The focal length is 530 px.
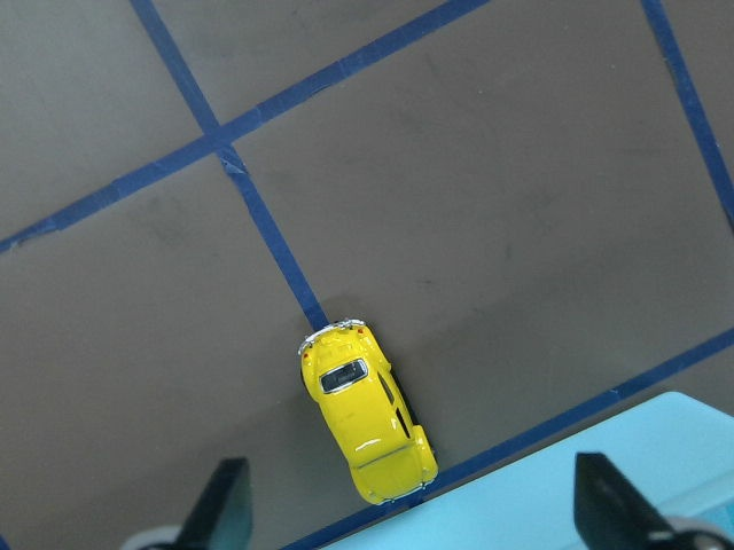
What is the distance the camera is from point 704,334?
0.311 metres

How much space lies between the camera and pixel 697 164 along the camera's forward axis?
0.294 meters

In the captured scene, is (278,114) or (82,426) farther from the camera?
(82,426)

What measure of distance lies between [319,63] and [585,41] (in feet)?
0.465

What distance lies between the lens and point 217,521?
114 millimetres

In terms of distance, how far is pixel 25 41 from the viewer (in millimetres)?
278

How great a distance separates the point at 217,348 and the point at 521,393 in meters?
0.180

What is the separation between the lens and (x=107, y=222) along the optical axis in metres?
0.294

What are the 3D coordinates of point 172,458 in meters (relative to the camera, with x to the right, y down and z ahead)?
(-0.118, 0.110, 0.319)

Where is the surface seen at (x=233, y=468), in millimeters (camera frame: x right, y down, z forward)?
(-35, 50, 137)

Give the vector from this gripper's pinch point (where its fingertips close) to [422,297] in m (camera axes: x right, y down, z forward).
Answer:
(0.019, -0.045, 0.145)

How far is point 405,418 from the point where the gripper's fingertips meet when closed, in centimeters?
13.6

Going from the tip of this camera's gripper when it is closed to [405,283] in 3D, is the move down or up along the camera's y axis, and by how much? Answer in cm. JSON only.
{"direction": "up", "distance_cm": 5.3}

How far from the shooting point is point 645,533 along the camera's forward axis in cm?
10.9

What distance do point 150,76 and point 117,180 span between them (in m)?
0.059

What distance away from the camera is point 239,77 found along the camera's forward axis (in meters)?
0.283

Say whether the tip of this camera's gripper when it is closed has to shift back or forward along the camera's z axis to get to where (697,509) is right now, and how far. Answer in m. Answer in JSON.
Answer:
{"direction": "forward", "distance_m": 0.064}

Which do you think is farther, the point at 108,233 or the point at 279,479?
the point at 279,479

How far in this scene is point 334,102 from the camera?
11.25 inches

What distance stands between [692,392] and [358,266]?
0.698 feet

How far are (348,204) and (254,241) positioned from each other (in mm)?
56

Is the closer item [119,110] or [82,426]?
[119,110]

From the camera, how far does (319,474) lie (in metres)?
0.324

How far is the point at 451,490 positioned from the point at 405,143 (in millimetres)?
206

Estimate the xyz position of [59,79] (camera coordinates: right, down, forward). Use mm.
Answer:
(-164, -104, 281)
